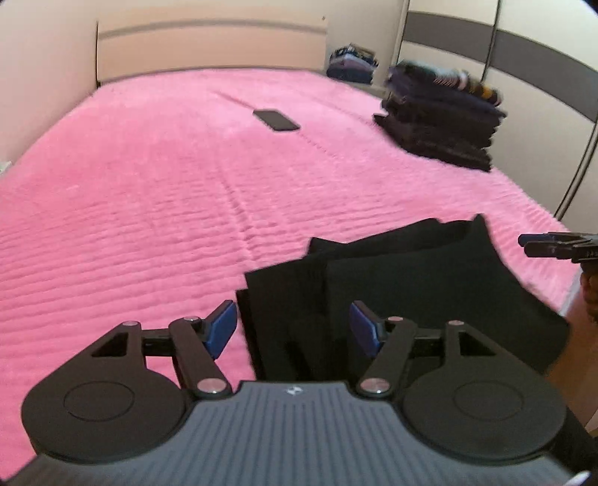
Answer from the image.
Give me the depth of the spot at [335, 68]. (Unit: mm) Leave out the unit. 1663
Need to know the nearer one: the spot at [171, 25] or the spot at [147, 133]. spot at [147, 133]
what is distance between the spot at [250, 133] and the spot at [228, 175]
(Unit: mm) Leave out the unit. 199
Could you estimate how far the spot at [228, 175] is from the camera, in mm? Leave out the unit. 417
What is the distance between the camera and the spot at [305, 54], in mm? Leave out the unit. 1554
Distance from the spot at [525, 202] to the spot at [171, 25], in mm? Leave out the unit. 1913
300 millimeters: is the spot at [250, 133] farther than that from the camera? yes
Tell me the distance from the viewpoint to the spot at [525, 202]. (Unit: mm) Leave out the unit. 593
